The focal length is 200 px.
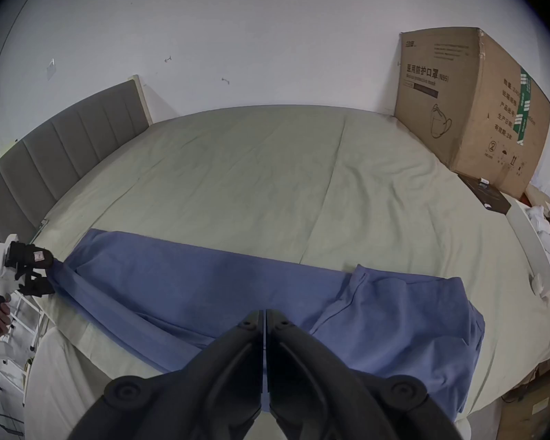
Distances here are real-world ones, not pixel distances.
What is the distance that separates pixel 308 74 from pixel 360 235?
94.8 centimetres

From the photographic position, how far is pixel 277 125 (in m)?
0.66

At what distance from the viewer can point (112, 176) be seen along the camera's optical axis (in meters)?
0.51

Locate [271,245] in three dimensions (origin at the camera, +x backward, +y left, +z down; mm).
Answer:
(-271, 5, 36)

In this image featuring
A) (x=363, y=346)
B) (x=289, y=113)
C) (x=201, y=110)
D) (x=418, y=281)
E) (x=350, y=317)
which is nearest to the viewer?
(x=363, y=346)

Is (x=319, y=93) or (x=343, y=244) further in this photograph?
(x=319, y=93)

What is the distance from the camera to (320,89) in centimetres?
87.3

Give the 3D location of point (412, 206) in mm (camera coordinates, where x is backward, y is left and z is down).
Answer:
(-323, -269, -30)

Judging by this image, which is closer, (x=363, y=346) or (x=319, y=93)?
(x=363, y=346)

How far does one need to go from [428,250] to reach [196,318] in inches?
13.61

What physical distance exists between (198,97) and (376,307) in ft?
4.15

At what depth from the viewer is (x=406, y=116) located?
2.377 ft

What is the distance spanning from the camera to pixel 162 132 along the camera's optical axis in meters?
0.80

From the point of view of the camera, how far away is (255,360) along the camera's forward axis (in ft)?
0.24

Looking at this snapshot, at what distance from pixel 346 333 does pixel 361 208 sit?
0.22 meters

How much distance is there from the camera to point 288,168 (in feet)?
1.38

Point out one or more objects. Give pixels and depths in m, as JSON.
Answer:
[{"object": "blue shirt", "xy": [218, 301], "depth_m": 0.203}]

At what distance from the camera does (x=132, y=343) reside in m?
0.16
